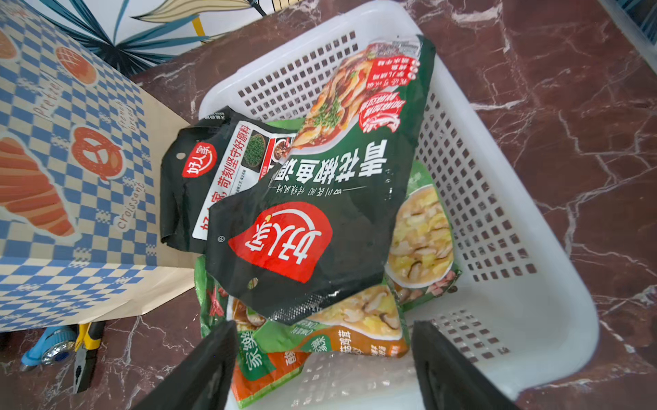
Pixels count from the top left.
- The red logo near (286, 241) — depth?
- around 172 mm
- How big is the sideways gap from the hand to the red logo near (286, 241), and which way?
- left: 29 mm
